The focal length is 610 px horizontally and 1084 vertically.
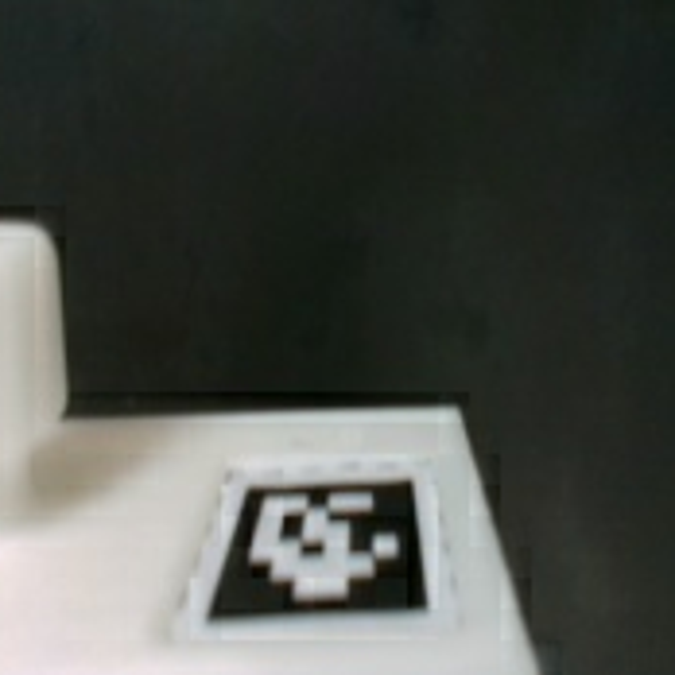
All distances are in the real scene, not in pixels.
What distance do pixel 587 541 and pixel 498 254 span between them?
45 millimetres

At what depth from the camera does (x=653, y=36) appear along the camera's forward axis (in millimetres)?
123

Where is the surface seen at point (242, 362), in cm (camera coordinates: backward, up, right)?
(-13.7, -0.3, -2.1)

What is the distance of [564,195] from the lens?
12.9 cm

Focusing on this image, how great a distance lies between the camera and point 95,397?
14.0 cm

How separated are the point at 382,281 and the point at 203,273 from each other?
0.04 m

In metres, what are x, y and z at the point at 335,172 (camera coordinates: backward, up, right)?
(-0.130, 0.020, 0.000)

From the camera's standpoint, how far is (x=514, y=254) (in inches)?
5.16

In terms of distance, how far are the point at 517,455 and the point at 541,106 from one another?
4.4cm

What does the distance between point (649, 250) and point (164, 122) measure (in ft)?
0.34

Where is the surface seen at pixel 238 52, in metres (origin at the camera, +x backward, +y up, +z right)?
(-0.128, 0.033, -0.020)

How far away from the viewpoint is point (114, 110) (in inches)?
5.14

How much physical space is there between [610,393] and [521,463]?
0.02 metres

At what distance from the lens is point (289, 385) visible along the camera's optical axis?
0.452 ft

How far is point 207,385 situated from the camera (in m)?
0.14

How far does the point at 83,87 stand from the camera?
13.0 cm

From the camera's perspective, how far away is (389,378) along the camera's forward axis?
0.448 feet

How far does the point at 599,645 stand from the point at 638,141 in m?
0.07
